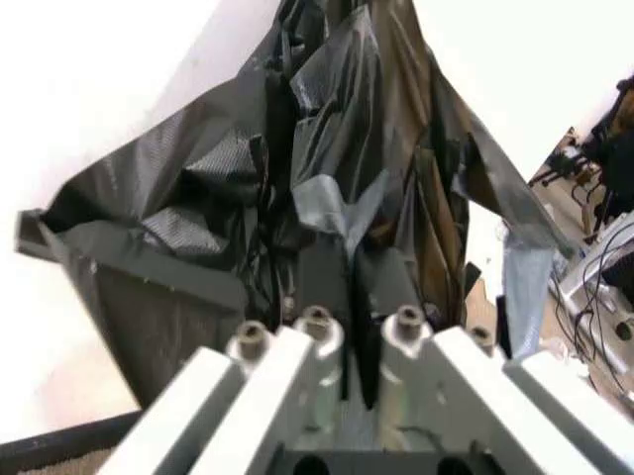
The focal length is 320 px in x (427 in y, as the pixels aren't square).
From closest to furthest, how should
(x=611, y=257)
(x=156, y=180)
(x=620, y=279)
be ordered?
1. (x=156, y=180)
2. (x=611, y=257)
3. (x=620, y=279)

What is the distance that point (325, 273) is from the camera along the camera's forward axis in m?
0.112

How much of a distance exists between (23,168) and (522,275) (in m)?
0.304

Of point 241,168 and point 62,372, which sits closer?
point 241,168

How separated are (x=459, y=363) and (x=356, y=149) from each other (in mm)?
86

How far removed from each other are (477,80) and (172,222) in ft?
1.130

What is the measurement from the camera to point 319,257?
118mm

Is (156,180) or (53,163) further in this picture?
(53,163)

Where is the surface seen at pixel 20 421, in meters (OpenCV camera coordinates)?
(-0.316, 0.146, 0.340)

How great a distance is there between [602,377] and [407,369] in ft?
5.597

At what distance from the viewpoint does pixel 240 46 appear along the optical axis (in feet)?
0.744

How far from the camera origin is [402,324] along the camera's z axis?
0.088 m

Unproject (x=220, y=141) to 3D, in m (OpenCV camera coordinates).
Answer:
(-0.044, -0.034, 0.148)

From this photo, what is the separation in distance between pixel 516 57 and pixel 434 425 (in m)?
0.390

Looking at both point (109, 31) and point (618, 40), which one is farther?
point (618, 40)

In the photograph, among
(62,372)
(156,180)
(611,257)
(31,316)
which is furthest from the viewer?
(611,257)

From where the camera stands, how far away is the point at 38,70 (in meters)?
0.185

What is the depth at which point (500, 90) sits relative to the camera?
0.380m

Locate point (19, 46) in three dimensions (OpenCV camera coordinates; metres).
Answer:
(-0.165, -0.080, 0.176)

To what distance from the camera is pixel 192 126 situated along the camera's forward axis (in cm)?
15.3

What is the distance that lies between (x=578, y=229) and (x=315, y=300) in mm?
3265

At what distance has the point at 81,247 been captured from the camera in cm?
12.5

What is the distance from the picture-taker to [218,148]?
14.7 cm
